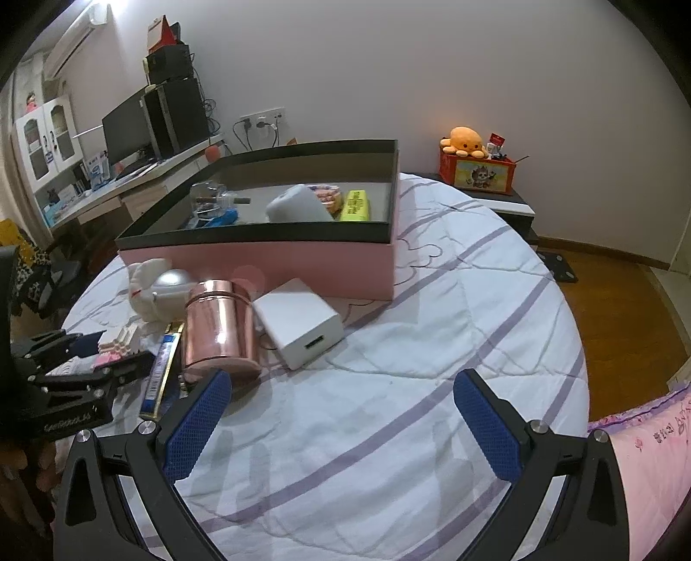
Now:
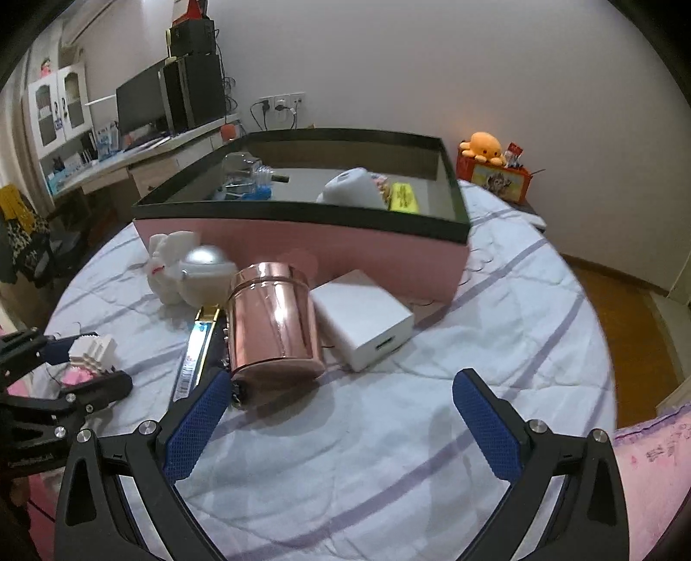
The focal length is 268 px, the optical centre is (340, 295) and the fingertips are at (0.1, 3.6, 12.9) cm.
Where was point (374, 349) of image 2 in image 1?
[304, 348]
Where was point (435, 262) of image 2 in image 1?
[366, 264]
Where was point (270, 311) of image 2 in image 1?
[211, 320]
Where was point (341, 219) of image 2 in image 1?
[278, 235]
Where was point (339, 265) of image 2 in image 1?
[282, 275]
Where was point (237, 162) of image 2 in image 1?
[204, 190]
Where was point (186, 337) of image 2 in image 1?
[159, 348]
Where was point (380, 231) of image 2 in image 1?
[313, 242]
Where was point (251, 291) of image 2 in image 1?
[198, 305]
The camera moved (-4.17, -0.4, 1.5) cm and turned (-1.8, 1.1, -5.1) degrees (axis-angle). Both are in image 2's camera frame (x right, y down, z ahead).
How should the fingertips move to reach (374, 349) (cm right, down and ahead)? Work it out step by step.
Same point in image 1: (304, 348)
Lens distortion: small
Corrected for the turn = (304, 348) rotated by (1.8, -1.1, 5.1) degrees = (295, 336)
Disparity in x = 295 - 374 = -79 px
Pixels from centre = 295 - 340 = -45 px
Depth = (focal length * move right - pixels from centre * move ahead) / disparity = (268 * (-4.17) - (-45) * 1.5) / (-79) = (-1117.56 - (-67.5)) / (-79) = -1050.06 / (-79) = 13.3 cm
Right of the camera = (x - centre x) * depth / focal length = (374 - 340) * 13.3 / 268 = 1.7 cm
Down from the camera = (y - centre y) * depth / focal length = (349 - 295) * 13.3 / 268 = 2.7 cm
From the fingertips = (right, down, depth) - fingertips = (1.7, 2.7, 13.3) - (0.1, 3.6, 12.9) = (1.6, -0.9, 0.4) cm
Is that point where the fingertips would close? maybe
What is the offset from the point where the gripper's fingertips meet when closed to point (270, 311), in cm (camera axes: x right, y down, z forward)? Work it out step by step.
Same point in image 1: (211, 320)
Lens distortion: too large to triangulate
Depth by eye: about 11.2 cm
Right of the camera = (x - centre x) * depth / focal length = (270 - 340) * 11.2 / 268 = -2.9 cm
Down from the camera = (y - centre y) * depth / focal length = (311 - 295) * 11.2 / 268 = 0.7 cm
From the fingertips = (right, down, depth) - fingertips = (-2.9, 0.7, 11.2) - (0.1, 3.6, 12.9) = (-3.0, -2.9, -1.7) cm
Is that point where the fingertips would close? no
